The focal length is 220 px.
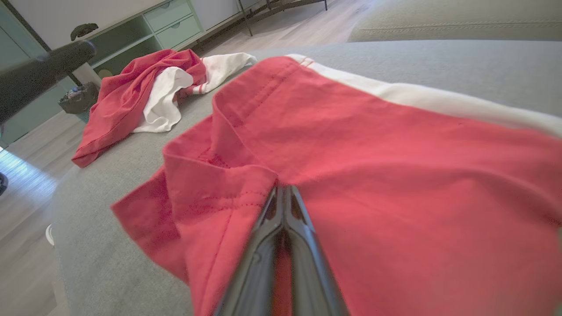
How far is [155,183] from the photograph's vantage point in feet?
0.362

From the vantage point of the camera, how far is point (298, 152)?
0.110 metres

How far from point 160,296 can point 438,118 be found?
0.192 m

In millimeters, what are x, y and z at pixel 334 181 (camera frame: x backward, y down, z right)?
(-98, 3, 24)

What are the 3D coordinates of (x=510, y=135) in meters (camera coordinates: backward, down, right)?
(-0.085, -0.017, 0.095)

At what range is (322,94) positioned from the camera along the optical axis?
0.400ft

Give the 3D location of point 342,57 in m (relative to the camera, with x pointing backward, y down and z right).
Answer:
(-0.273, -0.151, 0.077)

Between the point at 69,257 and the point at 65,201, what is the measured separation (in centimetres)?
11.5

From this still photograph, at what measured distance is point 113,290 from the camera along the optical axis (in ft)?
0.527

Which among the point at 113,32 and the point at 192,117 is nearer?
the point at 192,117

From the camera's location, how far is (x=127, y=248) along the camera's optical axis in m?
0.177

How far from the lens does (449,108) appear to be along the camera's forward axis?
0.102 metres

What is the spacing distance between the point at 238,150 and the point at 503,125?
123 mm

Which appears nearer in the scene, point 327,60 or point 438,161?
point 438,161

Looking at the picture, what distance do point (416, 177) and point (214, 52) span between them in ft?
7.701

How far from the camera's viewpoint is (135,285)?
0.153m

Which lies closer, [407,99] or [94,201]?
[407,99]

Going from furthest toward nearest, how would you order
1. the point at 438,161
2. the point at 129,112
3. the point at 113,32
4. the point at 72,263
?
the point at 113,32 > the point at 129,112 > the point at 72,263 > the point at 438,161

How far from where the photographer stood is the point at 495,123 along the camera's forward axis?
0.092m

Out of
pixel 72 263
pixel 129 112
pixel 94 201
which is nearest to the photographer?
pixel 72 263

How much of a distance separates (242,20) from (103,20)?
142.9cm

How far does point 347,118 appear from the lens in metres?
0.114

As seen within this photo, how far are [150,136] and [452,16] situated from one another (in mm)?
533
